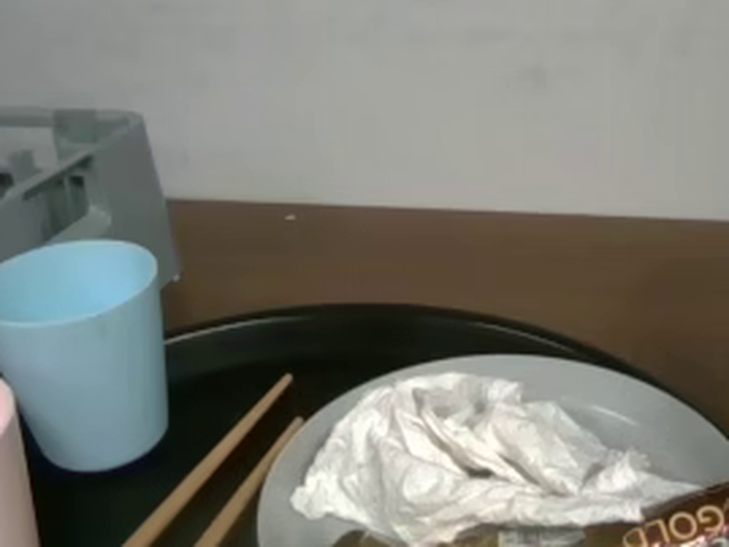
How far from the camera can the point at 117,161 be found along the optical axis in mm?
513

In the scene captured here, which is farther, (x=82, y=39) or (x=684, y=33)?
(x=82, y=39)

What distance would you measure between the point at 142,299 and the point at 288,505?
0.102m

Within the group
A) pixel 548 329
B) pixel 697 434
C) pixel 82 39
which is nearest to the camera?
pixel 697 434

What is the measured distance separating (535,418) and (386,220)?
0.991 feet

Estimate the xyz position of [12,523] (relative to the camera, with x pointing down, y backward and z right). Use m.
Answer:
(0.081, -0.285, -0.113)

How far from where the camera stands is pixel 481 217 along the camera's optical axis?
0.616 metres

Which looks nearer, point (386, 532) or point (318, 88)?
point (386, 532)

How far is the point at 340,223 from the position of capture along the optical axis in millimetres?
630

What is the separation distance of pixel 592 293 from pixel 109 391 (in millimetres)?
282

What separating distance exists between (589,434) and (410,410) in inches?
2.96

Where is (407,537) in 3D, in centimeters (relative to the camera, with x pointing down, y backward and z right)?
(9.4, -30.9, 1.6)

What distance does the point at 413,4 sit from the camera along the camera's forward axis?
580 mm

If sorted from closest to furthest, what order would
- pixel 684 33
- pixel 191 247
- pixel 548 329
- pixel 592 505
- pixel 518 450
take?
pixel 592 505 → pixel 518 450 → pixel 548 329 → pixel 684 33 → pixel 191 247

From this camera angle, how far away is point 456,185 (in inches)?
24.66

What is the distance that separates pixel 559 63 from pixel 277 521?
1.209 ft

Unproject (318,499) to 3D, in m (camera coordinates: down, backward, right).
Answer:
(0.089, -0.345, -0.018)

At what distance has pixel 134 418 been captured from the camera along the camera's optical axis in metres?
0.377

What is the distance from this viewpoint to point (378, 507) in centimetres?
33.0

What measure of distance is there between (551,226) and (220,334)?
252mm

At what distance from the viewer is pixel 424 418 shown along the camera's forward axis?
33.7 cm

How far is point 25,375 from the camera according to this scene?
13.79 inches
